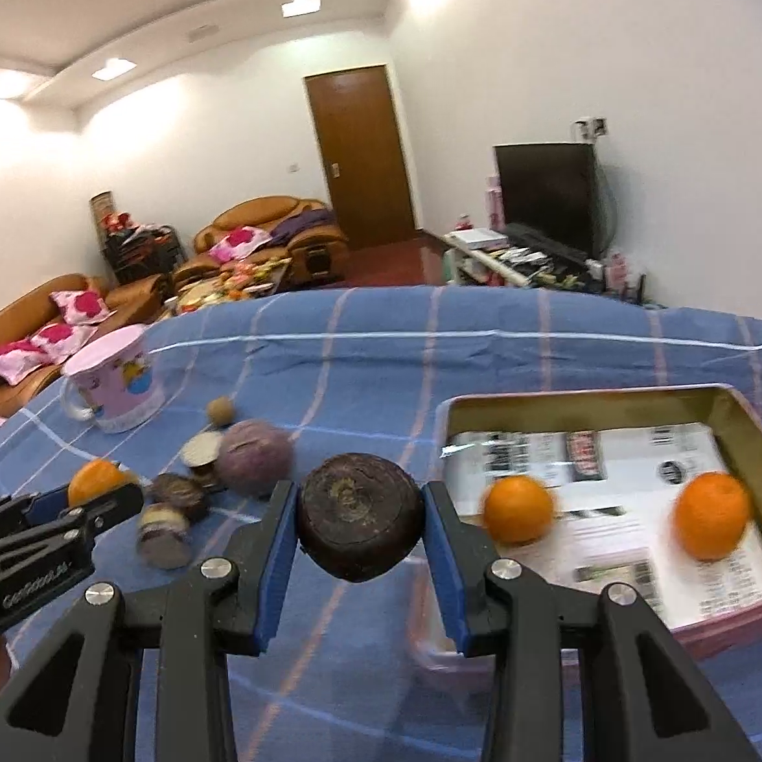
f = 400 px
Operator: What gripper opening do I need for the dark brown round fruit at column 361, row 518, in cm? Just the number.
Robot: 3.7
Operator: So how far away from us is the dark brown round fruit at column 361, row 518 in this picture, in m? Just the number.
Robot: 0.105
